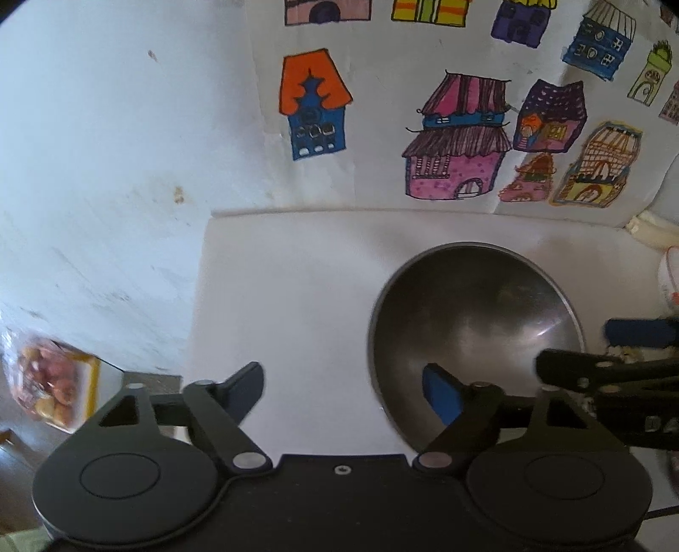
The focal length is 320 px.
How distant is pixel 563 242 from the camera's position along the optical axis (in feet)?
0.792

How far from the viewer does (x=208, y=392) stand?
0.322 ft

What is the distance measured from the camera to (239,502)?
0.045 metres

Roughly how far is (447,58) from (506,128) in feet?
0.238

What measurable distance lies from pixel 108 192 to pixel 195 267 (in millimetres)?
136

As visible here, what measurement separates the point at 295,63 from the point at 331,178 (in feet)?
0.320

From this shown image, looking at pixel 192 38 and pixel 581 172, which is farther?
pixel 581 172

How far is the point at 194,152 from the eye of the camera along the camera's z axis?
0.200 metres

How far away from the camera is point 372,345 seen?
0.151 m

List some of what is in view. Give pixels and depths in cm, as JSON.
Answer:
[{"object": "white wall", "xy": [106, 149], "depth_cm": 18.0}, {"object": "white table mat", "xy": [289, 297], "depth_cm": 22.2}]

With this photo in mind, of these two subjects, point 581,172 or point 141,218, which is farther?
point 141,218

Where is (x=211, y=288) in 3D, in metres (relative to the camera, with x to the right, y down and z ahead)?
(-0.099, -0.002, 0.227)

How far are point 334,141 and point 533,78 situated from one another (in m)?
0.146

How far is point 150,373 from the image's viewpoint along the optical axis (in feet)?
2.615

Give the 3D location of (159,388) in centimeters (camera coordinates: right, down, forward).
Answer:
(-55.4, 29.6, 81.8)

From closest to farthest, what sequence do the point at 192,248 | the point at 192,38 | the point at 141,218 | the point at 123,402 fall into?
the point at 123,402
the point at 192,38
the point at 141,218
the point at 192,248

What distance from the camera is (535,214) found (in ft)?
0.826

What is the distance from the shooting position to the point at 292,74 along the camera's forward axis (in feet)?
0.507
